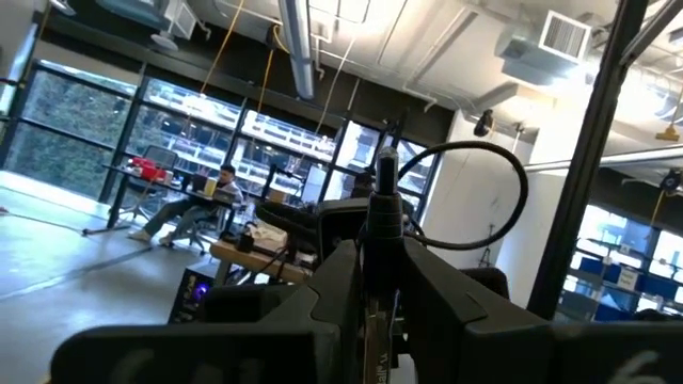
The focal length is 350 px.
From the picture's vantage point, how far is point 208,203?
12.770 feet

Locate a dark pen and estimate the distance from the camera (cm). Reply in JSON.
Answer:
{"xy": [383, 240], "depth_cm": 9.6}

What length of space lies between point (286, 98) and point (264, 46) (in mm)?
715

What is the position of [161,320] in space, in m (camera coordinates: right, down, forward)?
(-1.297, 0.883, 2.426)

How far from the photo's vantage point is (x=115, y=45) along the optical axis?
4170mm

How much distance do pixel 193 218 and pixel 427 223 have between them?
289.1cm

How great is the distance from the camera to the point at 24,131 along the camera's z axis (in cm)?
417.1

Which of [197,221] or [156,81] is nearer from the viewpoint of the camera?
[197,221]

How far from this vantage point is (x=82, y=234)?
3.477 meters

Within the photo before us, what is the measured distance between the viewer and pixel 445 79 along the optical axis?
12.985ft

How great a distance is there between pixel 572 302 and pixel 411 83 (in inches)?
131.33

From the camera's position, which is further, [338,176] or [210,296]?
[338,176]

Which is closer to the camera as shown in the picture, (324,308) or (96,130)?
(324,308)

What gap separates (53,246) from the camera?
2961 millimetres

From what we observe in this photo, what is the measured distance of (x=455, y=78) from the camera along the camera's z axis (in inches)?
153.07

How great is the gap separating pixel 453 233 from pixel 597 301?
188.2 centimetres

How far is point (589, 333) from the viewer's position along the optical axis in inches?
1.38

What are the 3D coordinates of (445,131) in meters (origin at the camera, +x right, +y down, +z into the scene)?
(1.392, -0.887, 4.794)
